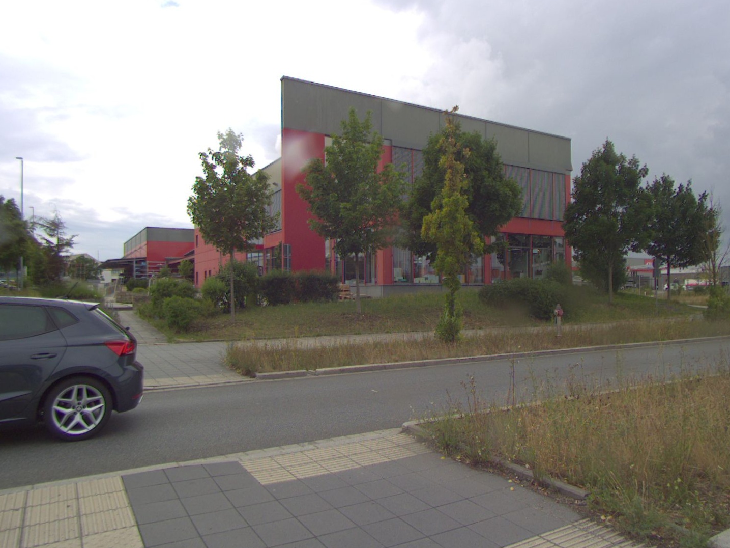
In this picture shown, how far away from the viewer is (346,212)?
1788 cm

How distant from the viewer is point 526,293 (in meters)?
23.6

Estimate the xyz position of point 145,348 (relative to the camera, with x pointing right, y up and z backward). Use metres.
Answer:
(-2.35, -0.77, -5.24)

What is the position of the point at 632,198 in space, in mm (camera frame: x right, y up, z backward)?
(15575, 4243, -30112)

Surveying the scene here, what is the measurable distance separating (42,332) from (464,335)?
33.5 feet

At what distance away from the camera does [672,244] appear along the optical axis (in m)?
33.3

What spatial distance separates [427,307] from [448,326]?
29.4 feet

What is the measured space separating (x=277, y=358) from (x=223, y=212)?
25.6ft

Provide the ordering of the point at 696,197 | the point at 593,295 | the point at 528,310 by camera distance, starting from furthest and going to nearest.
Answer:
the point at 696,197
the point at 593,295
the point at 528,310

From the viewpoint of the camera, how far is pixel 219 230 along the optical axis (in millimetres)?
16525

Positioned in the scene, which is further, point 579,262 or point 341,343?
point 579,262

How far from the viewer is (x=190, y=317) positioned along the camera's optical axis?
15629 mm

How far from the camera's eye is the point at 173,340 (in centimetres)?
550

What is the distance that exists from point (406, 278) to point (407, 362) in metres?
20.0

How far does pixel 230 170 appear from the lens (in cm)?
1711

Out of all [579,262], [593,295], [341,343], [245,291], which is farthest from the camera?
[579,262]

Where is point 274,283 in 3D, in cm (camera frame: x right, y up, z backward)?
(-432, -45, -2360)

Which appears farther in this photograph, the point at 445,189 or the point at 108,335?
the point at 445,189

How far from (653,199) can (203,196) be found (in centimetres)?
2581

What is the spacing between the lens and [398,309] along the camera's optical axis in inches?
836

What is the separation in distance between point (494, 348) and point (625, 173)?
21524mm

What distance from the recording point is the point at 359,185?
18.2m
